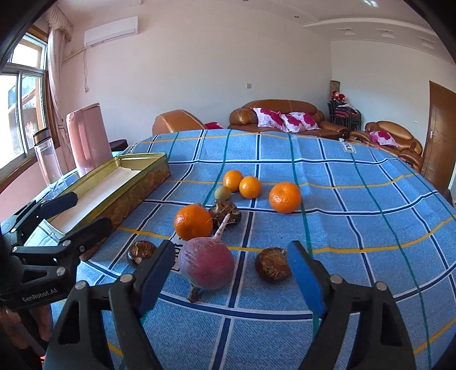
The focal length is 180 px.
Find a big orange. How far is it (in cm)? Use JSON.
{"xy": [285, 194], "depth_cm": 23.4}
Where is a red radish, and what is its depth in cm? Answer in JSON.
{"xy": [206, 262], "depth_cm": 13.4}
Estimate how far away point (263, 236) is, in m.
0.215
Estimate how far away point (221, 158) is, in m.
0.409
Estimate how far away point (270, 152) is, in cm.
38.3
